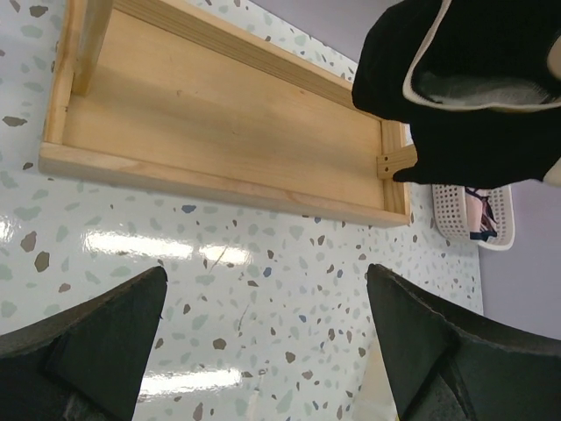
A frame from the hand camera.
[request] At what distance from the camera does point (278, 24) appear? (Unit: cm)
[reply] ~59.2 centimetres
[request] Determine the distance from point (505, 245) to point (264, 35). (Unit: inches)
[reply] ~27.3 inches
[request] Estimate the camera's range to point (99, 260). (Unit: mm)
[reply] ~373 millimetres
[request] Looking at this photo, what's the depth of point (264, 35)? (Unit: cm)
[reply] ~56.8 centimetres
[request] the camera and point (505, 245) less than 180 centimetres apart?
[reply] yes
